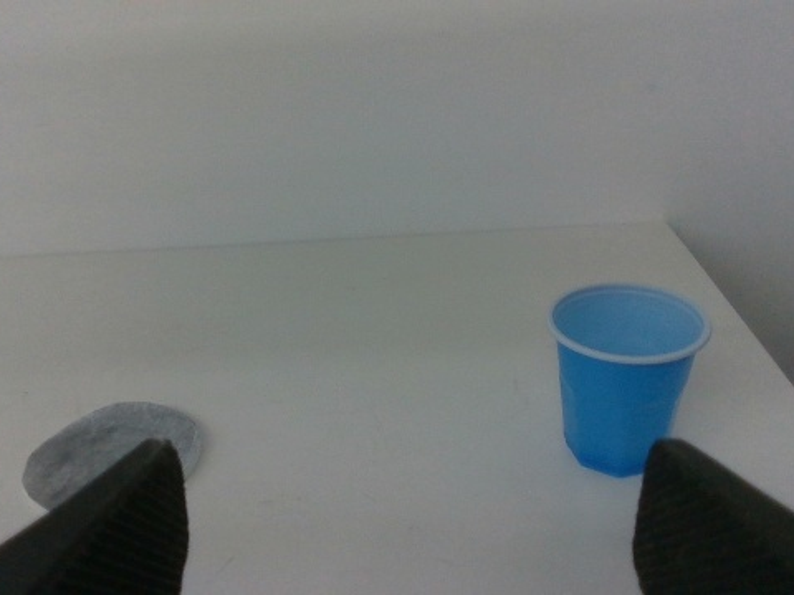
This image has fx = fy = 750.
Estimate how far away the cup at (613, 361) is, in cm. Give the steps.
Actual size ≈ 8.8 cm
Edge pixels: (574, 454), (645, 287)
Size in the image = √((645 - 574)² + (454 - 287)²) = 181 px
Distance from the camera = focal length · actual size / size in the image = 750 · 8.8 / 181 = 36.5 cm
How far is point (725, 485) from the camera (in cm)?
9.8
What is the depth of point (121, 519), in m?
0.09
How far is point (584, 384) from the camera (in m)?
0.33
